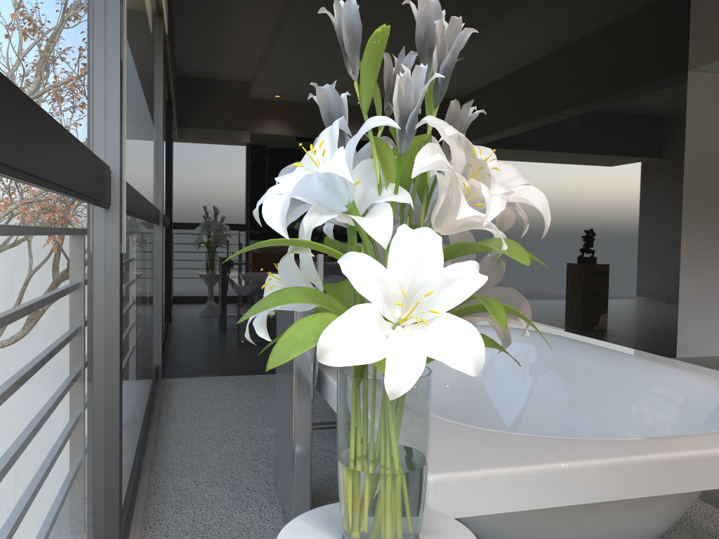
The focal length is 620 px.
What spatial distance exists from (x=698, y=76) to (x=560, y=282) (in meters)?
2.05

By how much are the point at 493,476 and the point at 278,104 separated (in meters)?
3.39

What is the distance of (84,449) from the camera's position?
5.94 ft

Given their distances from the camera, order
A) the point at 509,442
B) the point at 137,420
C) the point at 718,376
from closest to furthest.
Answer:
the point at 509,442, the point at 718,376, the point at 137,420

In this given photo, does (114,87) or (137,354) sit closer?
(114,87)

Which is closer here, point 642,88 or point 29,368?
point 29,368

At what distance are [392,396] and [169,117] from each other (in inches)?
143

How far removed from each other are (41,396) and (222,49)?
3.32 metres

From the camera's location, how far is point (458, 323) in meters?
0.75

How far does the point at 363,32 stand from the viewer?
4.25 m

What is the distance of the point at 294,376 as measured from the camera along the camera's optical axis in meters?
1.89

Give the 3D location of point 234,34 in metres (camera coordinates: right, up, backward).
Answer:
(-0.81, 1.48, -4.03)

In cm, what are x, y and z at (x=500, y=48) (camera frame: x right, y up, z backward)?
(102, 157, -453)

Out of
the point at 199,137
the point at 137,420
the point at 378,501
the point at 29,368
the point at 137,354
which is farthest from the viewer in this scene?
the point at 199,137

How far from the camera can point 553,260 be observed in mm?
4732

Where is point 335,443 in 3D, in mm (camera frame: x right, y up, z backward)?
(-107, -815, -2821)

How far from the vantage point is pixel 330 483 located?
2.36 m

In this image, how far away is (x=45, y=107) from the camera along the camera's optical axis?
4.21 ft

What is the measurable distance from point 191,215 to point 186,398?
1.18 m

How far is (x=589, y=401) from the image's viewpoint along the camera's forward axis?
7.93ft

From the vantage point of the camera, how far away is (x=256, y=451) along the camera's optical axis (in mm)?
2692

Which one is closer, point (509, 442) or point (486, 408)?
point (509, 442)

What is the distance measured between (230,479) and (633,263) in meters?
3.77
